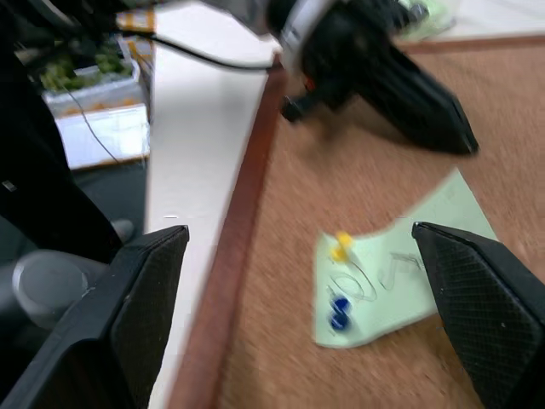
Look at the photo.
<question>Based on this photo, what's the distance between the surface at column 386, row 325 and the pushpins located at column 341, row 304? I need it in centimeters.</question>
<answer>Around 1.8 cm.</answer>
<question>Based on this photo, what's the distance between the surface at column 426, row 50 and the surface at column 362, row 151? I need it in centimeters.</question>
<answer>Around 14.6 cm.</answer>
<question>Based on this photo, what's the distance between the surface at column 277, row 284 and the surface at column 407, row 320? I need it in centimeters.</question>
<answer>Around 5.2 cm.</answer>
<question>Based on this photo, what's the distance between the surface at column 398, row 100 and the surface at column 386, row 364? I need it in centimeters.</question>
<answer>Around 13.1 cm.</answer>
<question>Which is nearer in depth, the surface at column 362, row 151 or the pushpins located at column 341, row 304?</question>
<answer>The pushpins located at column 341, row 304.</answer>
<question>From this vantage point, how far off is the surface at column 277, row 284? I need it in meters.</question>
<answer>Around 0.143 m.</answer>
